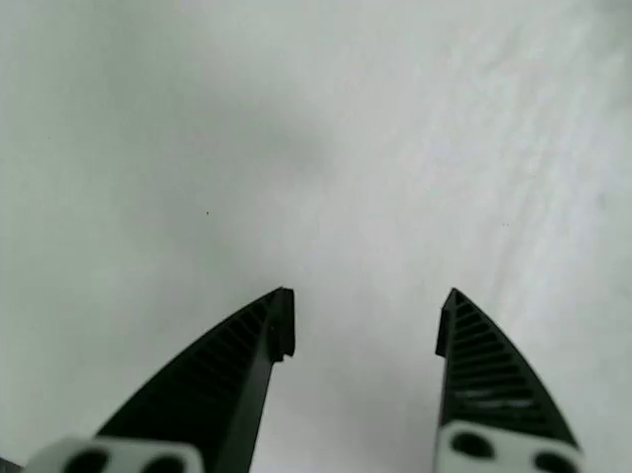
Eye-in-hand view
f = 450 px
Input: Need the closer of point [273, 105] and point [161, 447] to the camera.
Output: point [161, 447]
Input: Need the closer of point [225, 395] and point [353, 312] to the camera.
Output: point [225, 395]
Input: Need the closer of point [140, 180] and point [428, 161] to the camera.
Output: point [428, 161]
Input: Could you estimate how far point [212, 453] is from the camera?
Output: 77 millimeters
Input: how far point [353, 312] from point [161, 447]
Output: 138 millimeters
